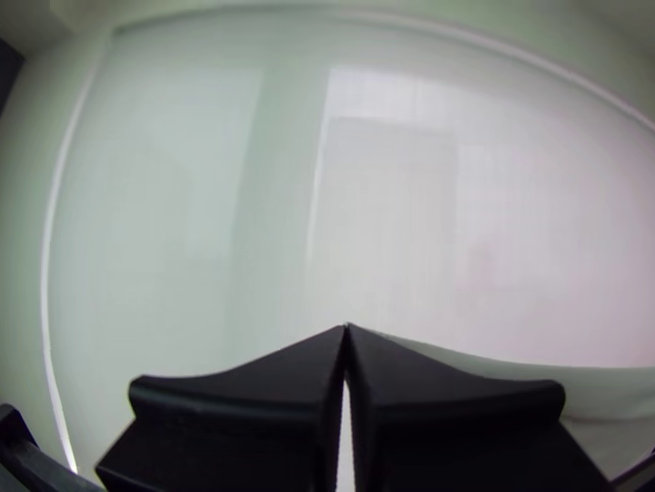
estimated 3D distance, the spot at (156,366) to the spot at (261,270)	11.1 inches
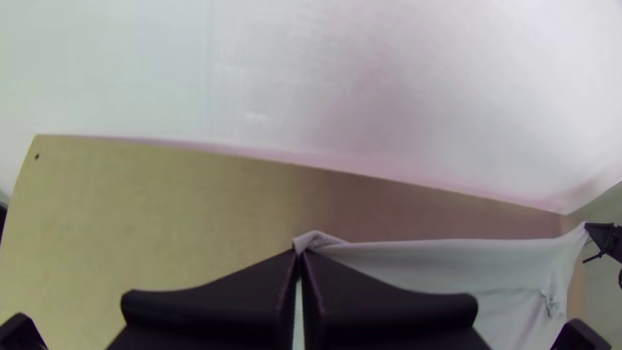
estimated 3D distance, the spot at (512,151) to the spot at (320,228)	10.1 inches
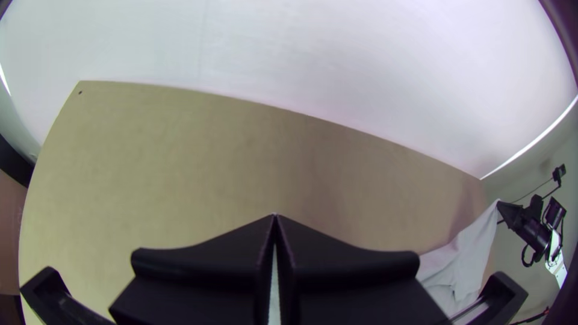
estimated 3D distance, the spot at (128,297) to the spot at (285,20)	9.8 inches
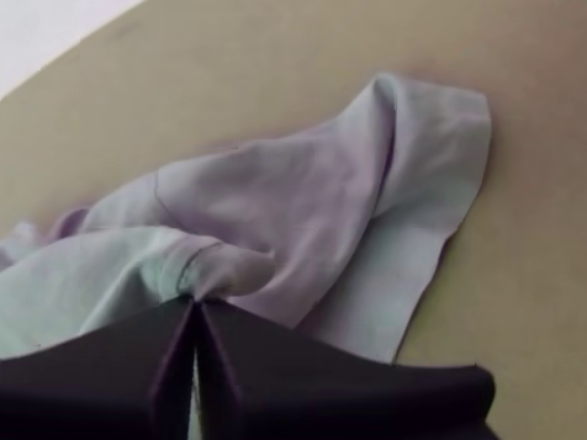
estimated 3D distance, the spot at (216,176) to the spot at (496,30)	7.6 inches
